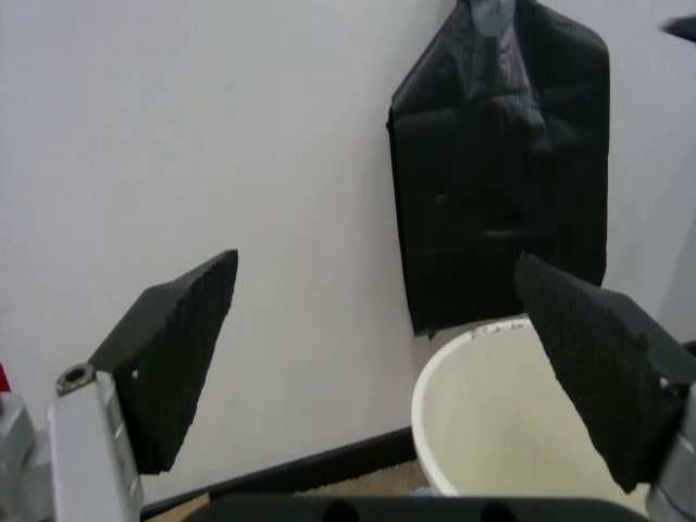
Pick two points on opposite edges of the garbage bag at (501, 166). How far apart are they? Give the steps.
Real size ≈ 30.6 cm
Opposite edges: (393, 166), (607, 166)
Size in pixels = 607 − 393 = 214 px
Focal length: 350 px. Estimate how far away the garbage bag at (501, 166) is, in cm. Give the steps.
Distance from the camera = focal length × real size ÷ size in pixels = 350 × 30.6 ÷ 214 = 50.0 cm
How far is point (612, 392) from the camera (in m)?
0.08
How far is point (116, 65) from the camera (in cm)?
46.8
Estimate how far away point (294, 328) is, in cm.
57.4
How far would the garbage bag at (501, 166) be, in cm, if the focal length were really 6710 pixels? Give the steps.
Distance from the camera = focal length × real size ÷ size in pixels = 6710 × 30.6 ÷ 214 = 959.5 cm
